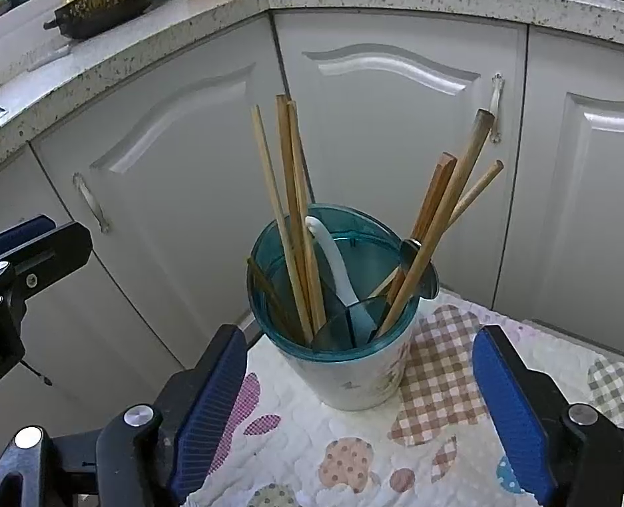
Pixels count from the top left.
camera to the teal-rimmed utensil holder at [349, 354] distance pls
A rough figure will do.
Around 26 centimetres.

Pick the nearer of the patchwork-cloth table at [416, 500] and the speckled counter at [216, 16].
The patchwork-cloth table is closer.

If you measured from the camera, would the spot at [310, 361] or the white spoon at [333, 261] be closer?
Should be the spot at [310, 361].

